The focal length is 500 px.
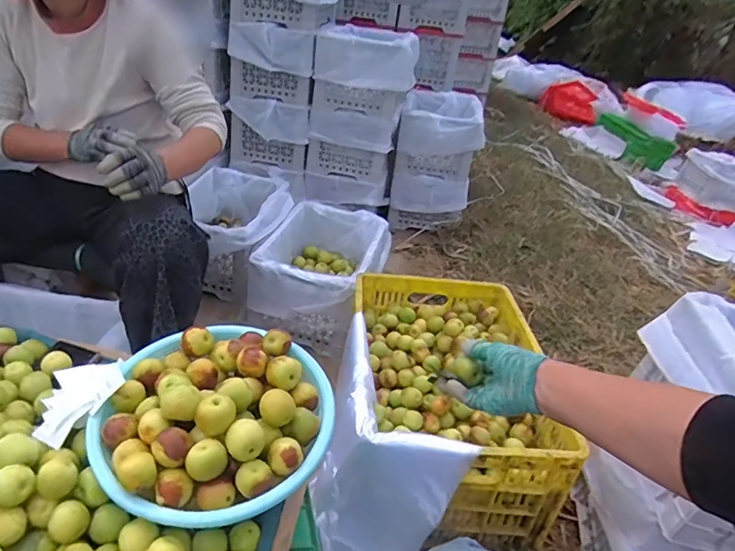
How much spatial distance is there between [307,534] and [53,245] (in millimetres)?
870

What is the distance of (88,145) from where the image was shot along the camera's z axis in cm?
88.9

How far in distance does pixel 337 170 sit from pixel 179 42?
33.13 inches

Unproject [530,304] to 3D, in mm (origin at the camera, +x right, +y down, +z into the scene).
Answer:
(492, 88, 1582)

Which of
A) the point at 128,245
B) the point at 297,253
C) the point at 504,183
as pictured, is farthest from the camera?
the point at 504,183

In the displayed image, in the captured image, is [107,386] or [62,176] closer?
[107,386]

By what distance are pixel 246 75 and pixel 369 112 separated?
0.42 meters

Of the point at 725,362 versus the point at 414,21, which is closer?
the point at 725,362

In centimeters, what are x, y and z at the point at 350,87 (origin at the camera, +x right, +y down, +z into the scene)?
(-5.9, -60.8, 161.9)

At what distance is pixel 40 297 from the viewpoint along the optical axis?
991 millimetres

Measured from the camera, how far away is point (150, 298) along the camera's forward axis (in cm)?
83.4

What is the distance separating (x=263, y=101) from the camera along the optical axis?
1606 millimetres

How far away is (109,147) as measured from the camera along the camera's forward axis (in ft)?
2.95

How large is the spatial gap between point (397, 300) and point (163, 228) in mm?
588

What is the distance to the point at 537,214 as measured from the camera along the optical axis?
2044mm

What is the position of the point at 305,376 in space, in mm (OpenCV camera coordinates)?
(-79, 126, 619)

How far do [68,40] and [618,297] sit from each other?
1747 millimetres

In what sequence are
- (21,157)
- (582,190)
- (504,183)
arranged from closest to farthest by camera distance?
(21,157)
(504,183)
(582,190)

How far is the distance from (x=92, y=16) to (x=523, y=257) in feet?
4.73

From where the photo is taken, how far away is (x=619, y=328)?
5.175 ft

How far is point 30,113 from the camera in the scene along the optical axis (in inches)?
39.18

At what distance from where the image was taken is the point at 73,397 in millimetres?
552

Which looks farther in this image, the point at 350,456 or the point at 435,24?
the point at 435,24
